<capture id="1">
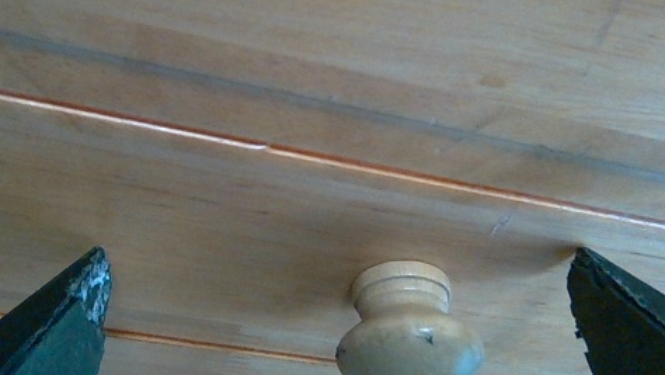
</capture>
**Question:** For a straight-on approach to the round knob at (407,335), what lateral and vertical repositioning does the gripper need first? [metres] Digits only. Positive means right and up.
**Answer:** (0.012, -0.003)

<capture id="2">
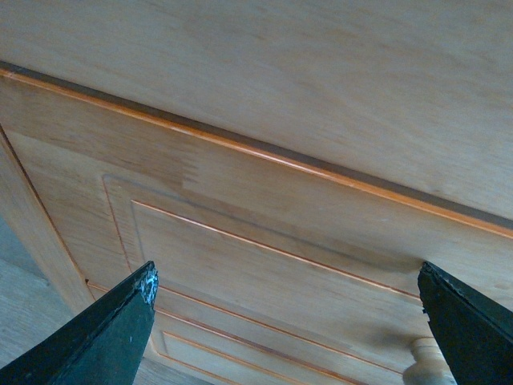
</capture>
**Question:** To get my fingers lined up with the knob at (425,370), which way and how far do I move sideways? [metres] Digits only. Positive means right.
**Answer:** 0.054

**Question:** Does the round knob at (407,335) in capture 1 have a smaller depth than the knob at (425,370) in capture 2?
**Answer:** Yep.

